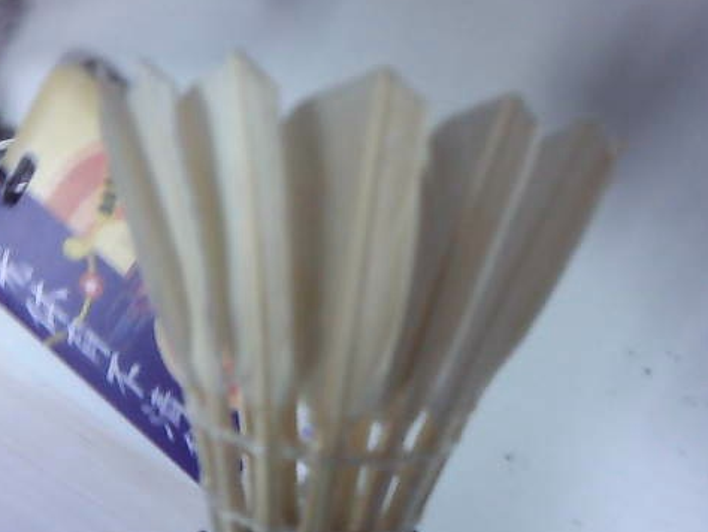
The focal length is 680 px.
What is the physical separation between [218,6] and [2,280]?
0.096 metres

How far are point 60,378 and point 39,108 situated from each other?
76mm

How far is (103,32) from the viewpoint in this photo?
0.166m

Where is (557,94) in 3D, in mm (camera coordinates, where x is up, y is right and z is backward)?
(35, 41, -138)

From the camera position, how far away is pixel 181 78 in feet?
0.531

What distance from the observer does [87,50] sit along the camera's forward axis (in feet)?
0.548

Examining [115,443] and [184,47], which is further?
[115,443]

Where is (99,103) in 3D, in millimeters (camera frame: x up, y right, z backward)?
(35, -55, -150)

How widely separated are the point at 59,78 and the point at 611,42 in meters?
0.126

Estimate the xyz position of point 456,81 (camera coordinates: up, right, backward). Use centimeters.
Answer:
(3.9, 2.2, -14.3)

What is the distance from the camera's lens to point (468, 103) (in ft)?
0.471

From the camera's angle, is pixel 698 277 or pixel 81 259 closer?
pixel 698 277

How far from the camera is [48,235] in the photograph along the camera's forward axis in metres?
0.180

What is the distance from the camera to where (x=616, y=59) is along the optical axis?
0.436 ft

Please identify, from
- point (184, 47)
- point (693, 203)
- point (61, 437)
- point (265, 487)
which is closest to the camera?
point (265, 487)

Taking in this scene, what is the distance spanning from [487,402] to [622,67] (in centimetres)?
7.8

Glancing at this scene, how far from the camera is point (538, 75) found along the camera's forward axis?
13.8 centimetres

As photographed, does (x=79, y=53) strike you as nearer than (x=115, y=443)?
Yes

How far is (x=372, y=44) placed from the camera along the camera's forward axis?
0.482 ft

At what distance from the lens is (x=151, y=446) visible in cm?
21.3

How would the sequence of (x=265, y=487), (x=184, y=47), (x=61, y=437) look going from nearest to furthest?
(x=265, y=487) → (x=184, y=47) → (x=61, y=437)

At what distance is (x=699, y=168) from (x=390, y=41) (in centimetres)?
6.8
